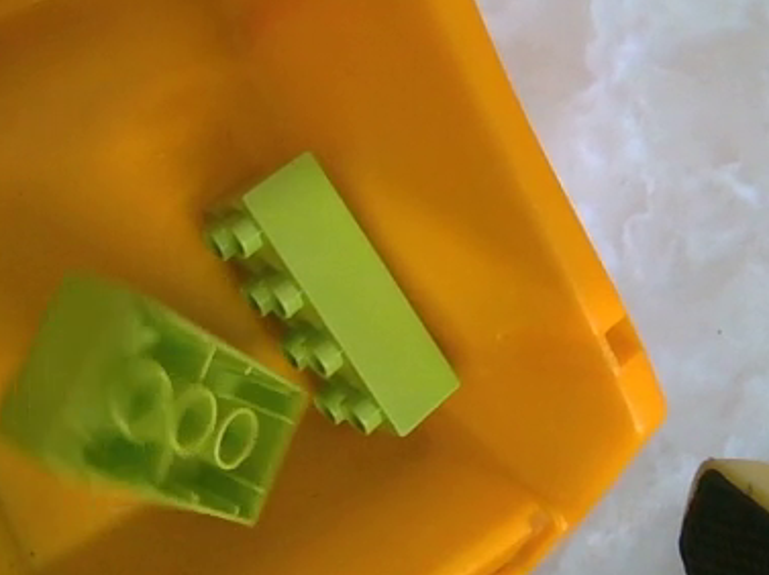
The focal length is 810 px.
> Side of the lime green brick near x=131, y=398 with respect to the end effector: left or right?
Left, judging by the image.
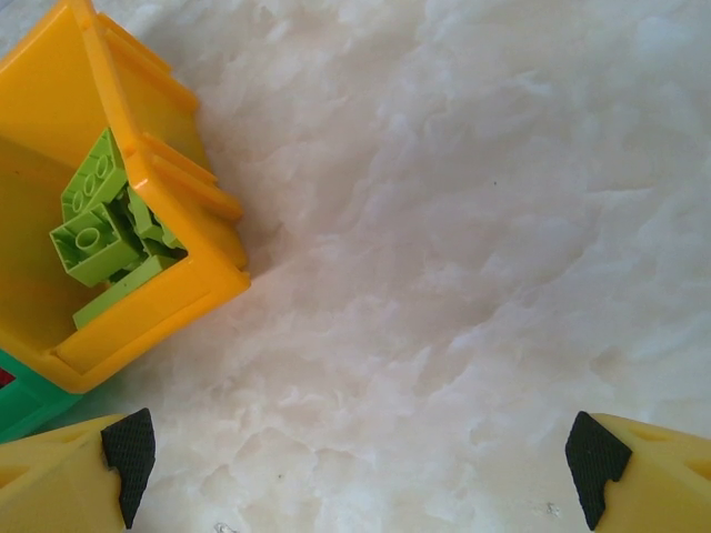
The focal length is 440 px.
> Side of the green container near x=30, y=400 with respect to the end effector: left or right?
Left, judging by the image.
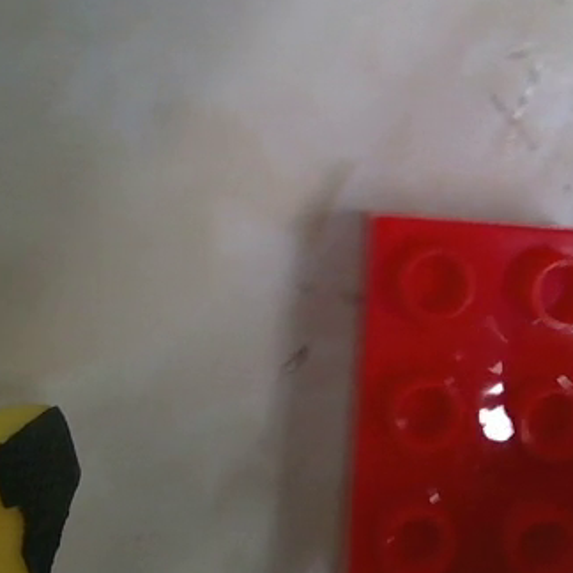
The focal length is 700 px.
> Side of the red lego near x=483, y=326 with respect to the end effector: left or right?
Right, judging by the image.
